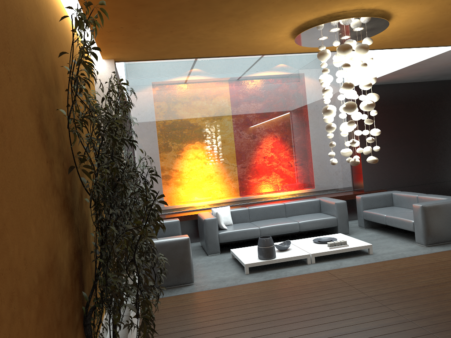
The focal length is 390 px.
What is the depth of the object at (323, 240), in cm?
645.7
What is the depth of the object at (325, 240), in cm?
645.6
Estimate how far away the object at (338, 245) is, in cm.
601.3
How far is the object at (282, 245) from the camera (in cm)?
615.9
